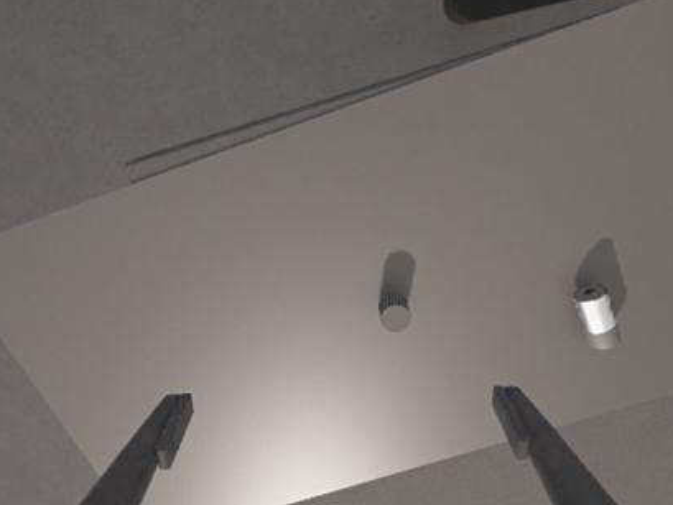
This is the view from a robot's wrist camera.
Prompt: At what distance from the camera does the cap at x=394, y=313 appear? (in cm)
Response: Approximately 40.8 cm

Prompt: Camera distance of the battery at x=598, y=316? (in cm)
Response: Approximately 40.8 cm

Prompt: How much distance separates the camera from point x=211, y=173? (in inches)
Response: Approximately 15.4 in

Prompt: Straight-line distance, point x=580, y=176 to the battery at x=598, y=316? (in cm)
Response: Approximately 11.5 cm

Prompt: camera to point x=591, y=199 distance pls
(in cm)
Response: Approximately 39.9 cm

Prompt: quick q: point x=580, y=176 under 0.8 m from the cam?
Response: Yes

